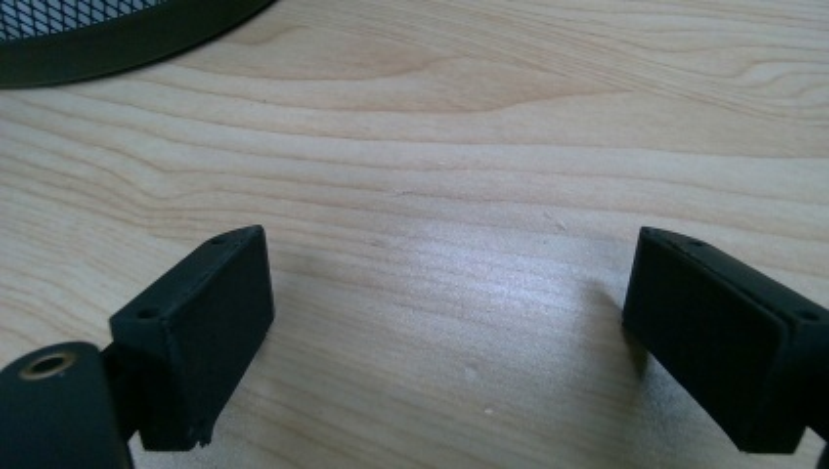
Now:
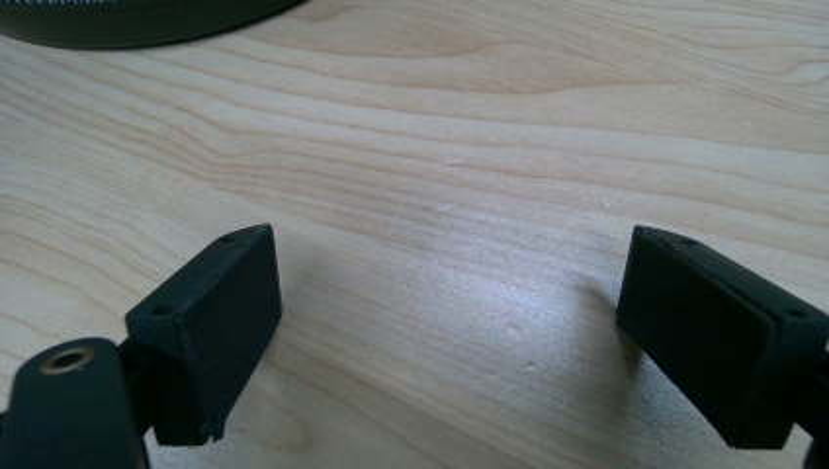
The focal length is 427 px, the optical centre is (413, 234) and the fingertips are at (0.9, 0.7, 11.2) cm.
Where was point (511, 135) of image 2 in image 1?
[463, 158]
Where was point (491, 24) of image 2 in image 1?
[439, 38]
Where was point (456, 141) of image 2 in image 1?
[406, 168]
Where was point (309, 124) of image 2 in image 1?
[251, 158]
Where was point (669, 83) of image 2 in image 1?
[622, 91]
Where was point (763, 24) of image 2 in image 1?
[713, 24]
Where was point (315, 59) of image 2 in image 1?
[255, 86]
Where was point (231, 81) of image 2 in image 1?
[166, 115]
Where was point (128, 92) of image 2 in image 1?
[53, 134]
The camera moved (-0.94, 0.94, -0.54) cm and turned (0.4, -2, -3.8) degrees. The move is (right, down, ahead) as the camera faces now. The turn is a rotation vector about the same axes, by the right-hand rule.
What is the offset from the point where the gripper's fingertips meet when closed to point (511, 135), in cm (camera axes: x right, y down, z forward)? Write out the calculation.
Match in image 1: (463, 158)
Lens distortion: small
Without the rotation = (463, 158) rotated by (-0.4, 2, 3.8) degrees = (483, 165)
Disparity in y = 165 - 135 = 30 px
Pixels from centre = 165 - 234 = -69 px
Depth = (focal length · move down - pixels from centre · move ahead) / disparity = (427 · 0.94 - (-69) · (-0.54)) / 30 = (401.38 - 37.26) / 30 = 364.12 / 30 = 12.1 cm
Right of the camera = (x - centre x) · depth / focal length = (511 - 413) · 12.1 / 427 = 2.8 cm
Down from the camera = (y - centre y) · depth / focal length = (135 - 234) · 12.1 / 427 = -2.8 cm
From the fingertips = (right, down, depth) - fingertips = (2.8, -2.8, 12.1) - (0.9, 0.7, 11.2) = (1.9, -3.5, 0.9) cm
Between the fingers? no
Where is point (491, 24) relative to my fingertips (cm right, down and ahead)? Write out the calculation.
Match in image 1: (439, 38)
Lens distortion: small
Without the rotation = (439, 38) rotated by (-0.4, 2, 3.8) degrees = (467, 44)
Disparity in x = 467 - 491 = -24 px
Pixels from centre = 467 - 413 = 54 px
Depth = (focal length · move right - pixels from centre · move ahead) / disparity = (427 · (-0.94) - 54 · (-0.54)) / (-24) = (-401.38 - (-29.16)) / (-24) = -372.22 / (-24) = 15.5 cm
Right of the camera = (x - centre x) · depth / focal length = (491 - 413) · 15.5 / 427 = 2.8 cm
Down from the camera = (y - centre y) · depth / focal length = (24 - 234) · 15.5 / 427 = -7.6 cm
From the fingertips = (right, down, depth) - fingertips = (2.8, -7.6, 15.5) - (0.9, 0.7, 11.2) = (1.9, -8.3, 4.3) cm
Between the fingers? no
